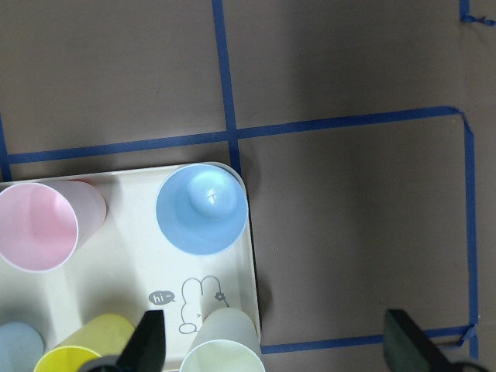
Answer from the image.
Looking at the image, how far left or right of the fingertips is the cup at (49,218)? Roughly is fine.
left by 8 inches
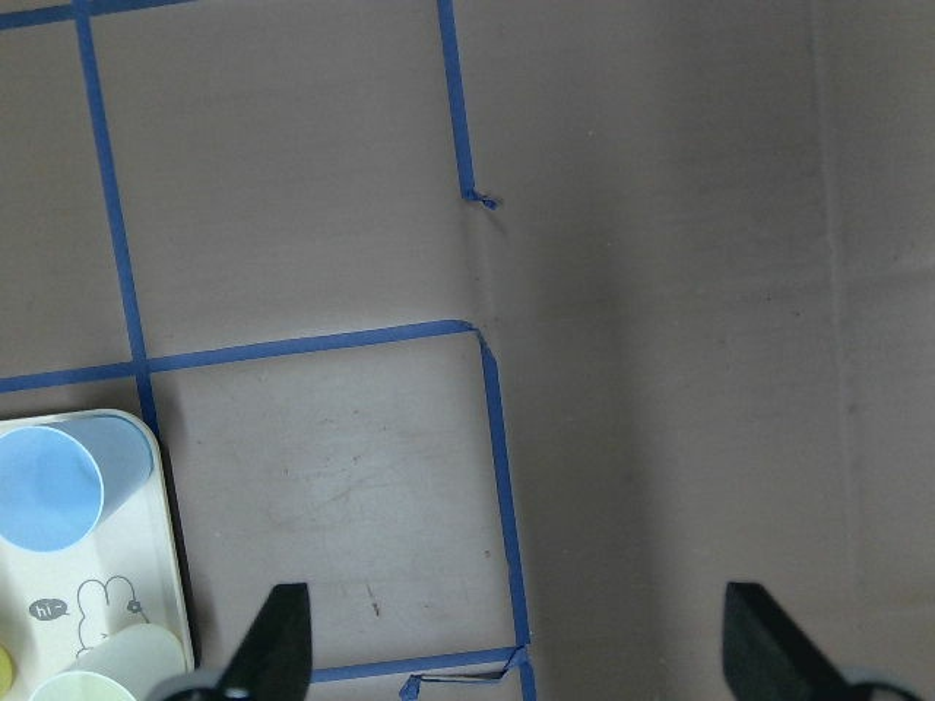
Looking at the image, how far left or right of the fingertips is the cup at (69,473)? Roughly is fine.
left by 11 inches
